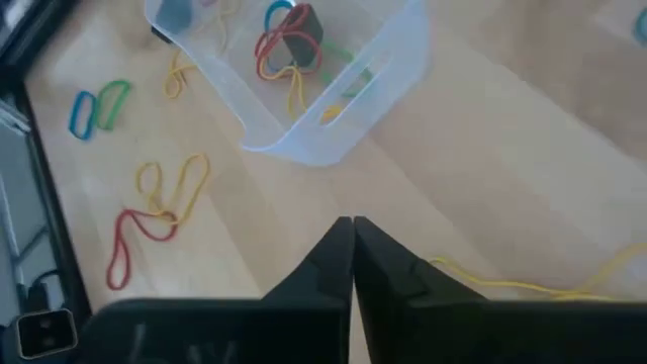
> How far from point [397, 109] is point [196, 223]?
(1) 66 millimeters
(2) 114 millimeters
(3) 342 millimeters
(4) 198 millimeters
4
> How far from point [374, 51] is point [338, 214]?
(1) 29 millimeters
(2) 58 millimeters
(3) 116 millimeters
3
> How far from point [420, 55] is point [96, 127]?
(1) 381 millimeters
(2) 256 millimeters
1
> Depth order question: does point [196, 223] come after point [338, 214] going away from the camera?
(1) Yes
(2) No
1
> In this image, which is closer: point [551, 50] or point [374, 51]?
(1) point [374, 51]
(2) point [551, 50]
1
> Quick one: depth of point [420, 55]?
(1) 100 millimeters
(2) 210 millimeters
2
